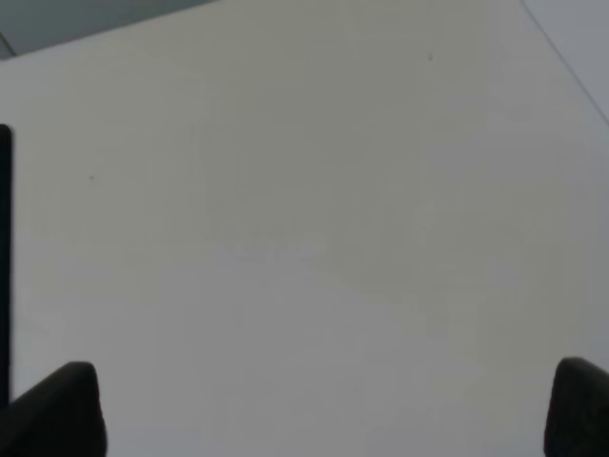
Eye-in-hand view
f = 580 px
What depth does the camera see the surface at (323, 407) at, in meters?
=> 0.374
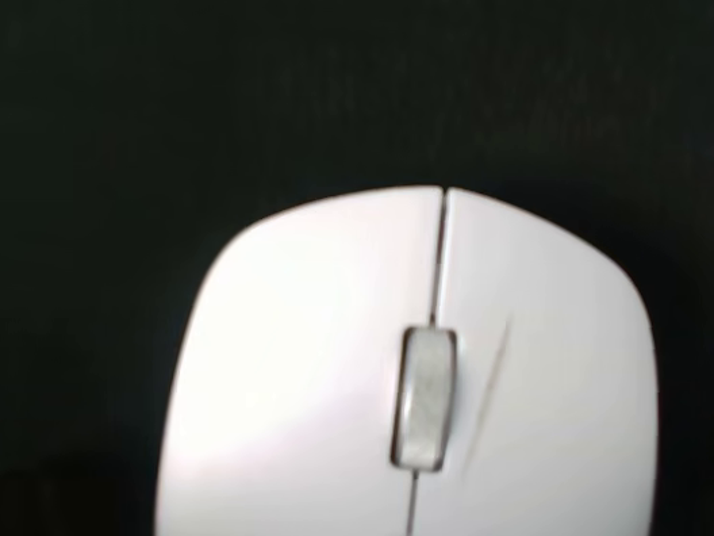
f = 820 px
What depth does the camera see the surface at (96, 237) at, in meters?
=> 0.110
